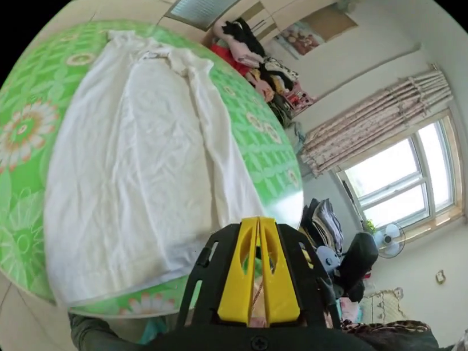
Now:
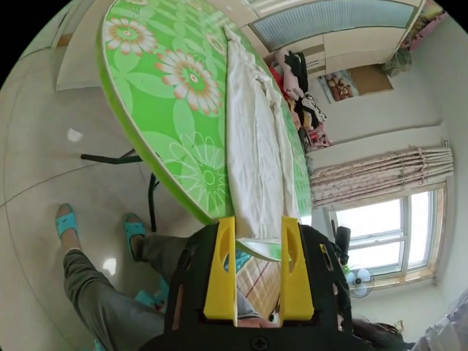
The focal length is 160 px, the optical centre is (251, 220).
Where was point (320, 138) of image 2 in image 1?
[301, 98]
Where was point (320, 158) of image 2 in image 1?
[308, 119]
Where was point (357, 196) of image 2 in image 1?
[361, 147]
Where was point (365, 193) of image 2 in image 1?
[369, 142]
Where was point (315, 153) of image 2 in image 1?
[301, 116]
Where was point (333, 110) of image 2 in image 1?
[303, 64]
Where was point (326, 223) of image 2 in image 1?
[337, 186]
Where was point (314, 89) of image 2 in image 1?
[275, 51]
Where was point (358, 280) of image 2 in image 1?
[388, 238]
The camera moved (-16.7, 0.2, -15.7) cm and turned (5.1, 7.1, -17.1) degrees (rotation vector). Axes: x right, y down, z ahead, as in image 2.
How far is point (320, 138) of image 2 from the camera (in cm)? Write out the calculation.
Same point in image 1: (301, 98)
Lens distortion: too large to triangulate
Depth by eye ~ 205.5 cm
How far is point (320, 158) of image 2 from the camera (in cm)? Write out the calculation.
Same point in image 1: (308, 119)
Lens distortion: too large to triangulate
Depth by eye ~ 212.5 cm
